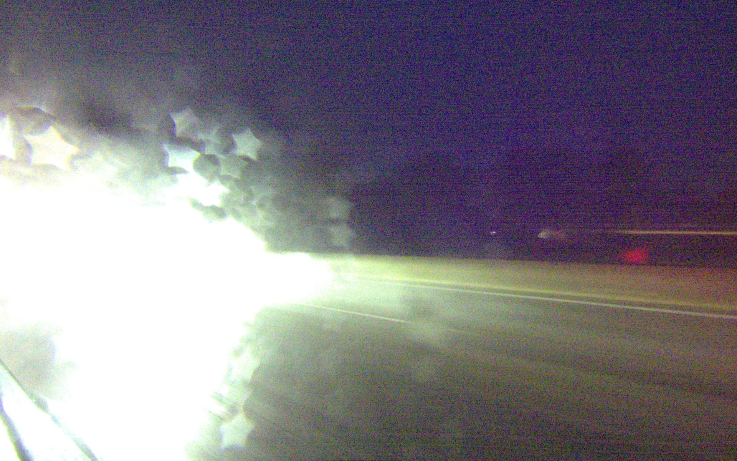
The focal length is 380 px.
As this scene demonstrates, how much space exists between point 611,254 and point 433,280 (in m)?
4.82

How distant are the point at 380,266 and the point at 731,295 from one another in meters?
9.08

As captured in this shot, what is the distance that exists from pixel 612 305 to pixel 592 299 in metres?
0.48

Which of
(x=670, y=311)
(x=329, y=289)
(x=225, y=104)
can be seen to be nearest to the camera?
(x=225, y=104)

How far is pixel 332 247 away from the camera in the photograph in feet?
50.4

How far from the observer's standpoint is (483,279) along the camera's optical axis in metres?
11.1

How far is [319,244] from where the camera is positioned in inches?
626

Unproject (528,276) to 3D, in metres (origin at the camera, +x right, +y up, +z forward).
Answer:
(4.50, -1.24, 10.37)

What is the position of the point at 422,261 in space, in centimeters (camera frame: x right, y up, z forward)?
(197, -103, 1268)

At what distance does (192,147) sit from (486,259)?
10302mm

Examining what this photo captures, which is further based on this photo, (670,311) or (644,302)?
(644,302)

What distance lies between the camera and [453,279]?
11724mm

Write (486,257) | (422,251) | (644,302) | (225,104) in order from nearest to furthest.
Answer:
1. (225,104)
2. (644,302)
3. (486,257)
4. (422,251)

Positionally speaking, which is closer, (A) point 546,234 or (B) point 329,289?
(B) point 329,289

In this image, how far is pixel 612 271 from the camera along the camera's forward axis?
29.9 feet

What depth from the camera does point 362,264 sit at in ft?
46.6

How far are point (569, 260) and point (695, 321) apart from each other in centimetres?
359

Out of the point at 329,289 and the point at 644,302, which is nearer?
the point at 644,302

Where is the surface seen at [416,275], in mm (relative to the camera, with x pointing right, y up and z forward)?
(1771, -1473, 12630)

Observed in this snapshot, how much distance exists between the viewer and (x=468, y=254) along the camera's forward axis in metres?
11.6

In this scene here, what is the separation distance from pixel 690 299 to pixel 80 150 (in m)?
10.5

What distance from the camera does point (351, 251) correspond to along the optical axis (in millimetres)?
14965

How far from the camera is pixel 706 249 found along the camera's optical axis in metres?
33.1
